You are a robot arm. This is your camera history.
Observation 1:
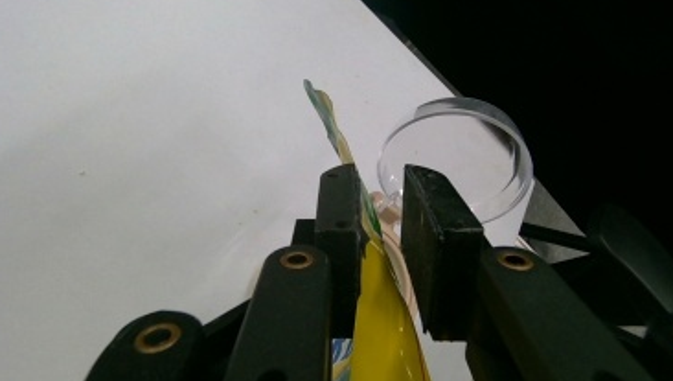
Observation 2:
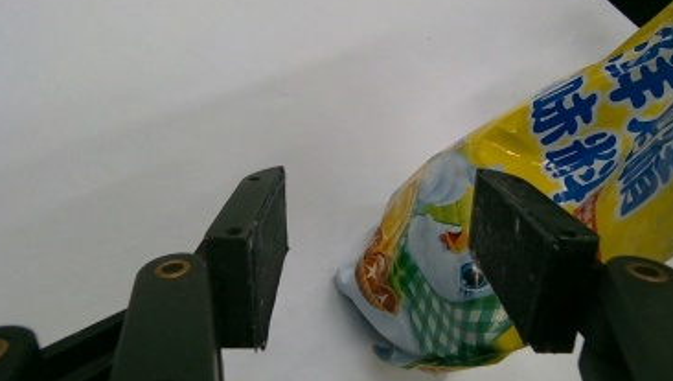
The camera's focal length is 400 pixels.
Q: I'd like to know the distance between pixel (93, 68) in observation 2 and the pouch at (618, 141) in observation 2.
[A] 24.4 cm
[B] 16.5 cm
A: [A]
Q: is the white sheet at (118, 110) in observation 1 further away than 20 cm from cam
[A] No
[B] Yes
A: [B]
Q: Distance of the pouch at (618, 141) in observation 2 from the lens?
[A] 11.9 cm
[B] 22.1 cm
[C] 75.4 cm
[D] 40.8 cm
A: [A]
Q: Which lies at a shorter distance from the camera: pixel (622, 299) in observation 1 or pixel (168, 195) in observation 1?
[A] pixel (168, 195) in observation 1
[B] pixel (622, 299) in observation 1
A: [A]
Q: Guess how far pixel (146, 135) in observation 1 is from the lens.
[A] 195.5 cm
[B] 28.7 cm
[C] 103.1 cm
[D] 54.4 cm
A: [B]
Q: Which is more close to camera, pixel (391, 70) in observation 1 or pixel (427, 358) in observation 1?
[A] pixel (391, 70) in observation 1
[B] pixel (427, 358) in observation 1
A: [B]
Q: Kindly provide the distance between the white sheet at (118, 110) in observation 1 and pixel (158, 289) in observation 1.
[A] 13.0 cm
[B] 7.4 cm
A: [A]
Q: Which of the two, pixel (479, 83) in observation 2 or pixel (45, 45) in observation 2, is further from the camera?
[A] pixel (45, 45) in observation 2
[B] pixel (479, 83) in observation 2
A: [B]
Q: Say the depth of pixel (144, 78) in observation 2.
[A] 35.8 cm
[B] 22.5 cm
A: [B]
